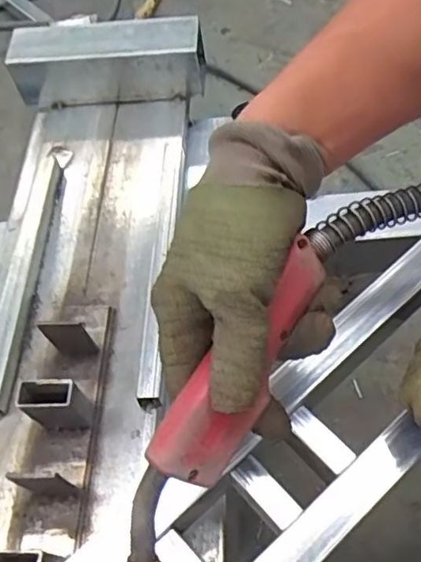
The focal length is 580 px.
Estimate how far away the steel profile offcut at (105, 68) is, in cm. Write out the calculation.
Endpoints: (8, 71), (205, 57)
Physical size ≈ 22.3 cm
Size in the image = √((205 - 8)² + (71 - 57)²) = 197 px
Distance from the camera = focal length × physical size / size in the image = 580 × 22.3 / 197 = 65.7 cm
